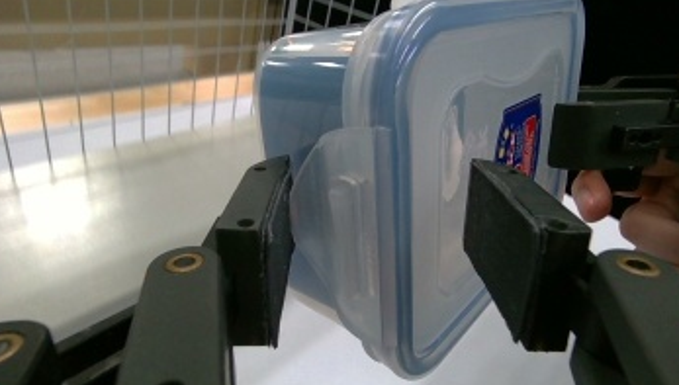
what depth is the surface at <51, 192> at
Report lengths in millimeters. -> 297 mm
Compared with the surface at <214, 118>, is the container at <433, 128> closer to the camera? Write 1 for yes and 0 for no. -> 1
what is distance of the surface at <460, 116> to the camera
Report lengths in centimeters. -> 11.4 cm
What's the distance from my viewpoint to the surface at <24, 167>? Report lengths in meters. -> 0.312 m
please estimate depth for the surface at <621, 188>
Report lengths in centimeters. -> 20.3 cm
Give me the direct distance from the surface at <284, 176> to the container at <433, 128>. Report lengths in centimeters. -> 3.7 cm
